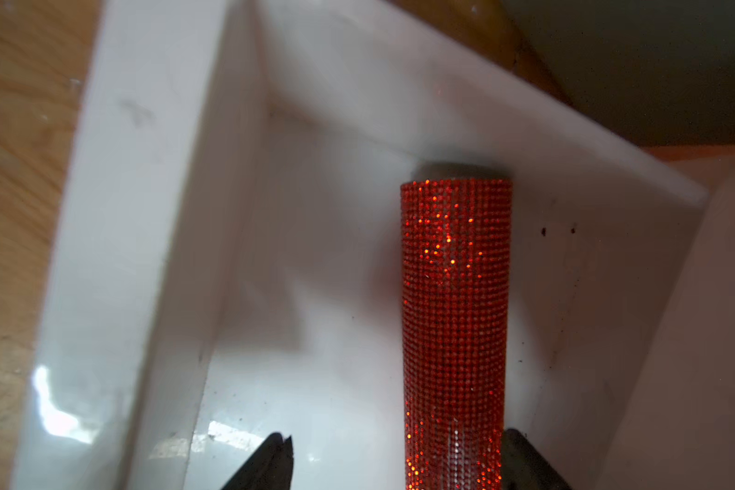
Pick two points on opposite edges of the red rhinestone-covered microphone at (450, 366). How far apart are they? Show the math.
Physical span ≈ 3.7 cm
Edges: (403, 366), (505, 366)
Span in the image = 505 - 403 = 102 px
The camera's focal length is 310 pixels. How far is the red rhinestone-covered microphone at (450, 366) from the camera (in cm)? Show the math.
Depth = focal length * physical span / span in the image = 310 * 3.7 / 102 = 11.2 cm
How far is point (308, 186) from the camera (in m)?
0.12
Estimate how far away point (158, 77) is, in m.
0.05
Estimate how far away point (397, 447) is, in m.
0.16
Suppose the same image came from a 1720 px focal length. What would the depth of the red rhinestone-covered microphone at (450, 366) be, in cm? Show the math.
Depth = focal length * physical span / span in the image = 1720 * 3.7 / 102 = 62.4 cm
